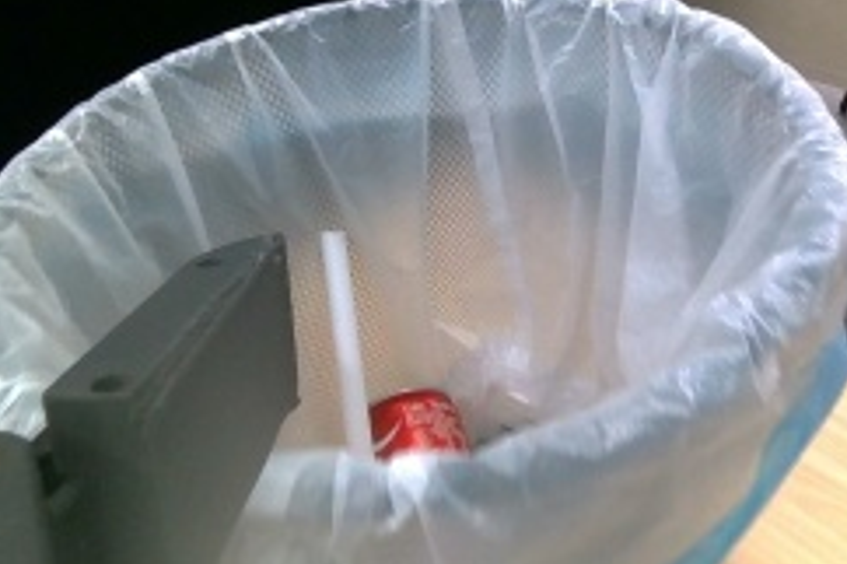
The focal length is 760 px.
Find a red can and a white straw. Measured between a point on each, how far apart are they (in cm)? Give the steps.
Red can: at (418, 425), depth ≈ 38.6 cm
White straw: at (344, 334), depth ≈ 36.2 cm
Offset across the image ≈ 5.9 cm
Depth offset = 38.6 - 36.2 = 2.4 cm
Distance = sqrt(offset across the image^2 + depth offset^2) = sqrt(5.9^2 + 2.4^2) = 6.4 cm
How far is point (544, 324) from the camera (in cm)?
37.6
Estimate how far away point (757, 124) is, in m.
0.234
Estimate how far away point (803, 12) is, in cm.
158.1
